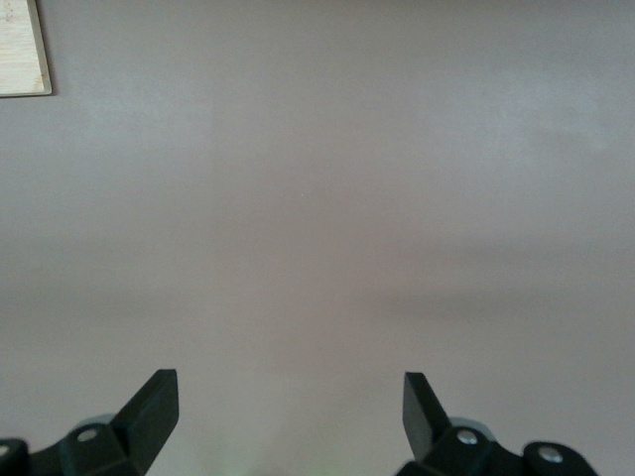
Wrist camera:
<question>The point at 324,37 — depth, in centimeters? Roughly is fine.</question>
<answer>52 cm</answer>
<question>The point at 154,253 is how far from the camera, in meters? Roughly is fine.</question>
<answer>0.58 m</answer>
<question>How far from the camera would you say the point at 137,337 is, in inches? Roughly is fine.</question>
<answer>24 in</answer>
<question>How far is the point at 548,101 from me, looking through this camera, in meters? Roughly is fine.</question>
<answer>0.54 m</answer>
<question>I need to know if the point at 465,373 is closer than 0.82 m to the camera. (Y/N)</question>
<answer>Y</answer>
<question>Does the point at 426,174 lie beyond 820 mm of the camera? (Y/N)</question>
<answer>N</answer>
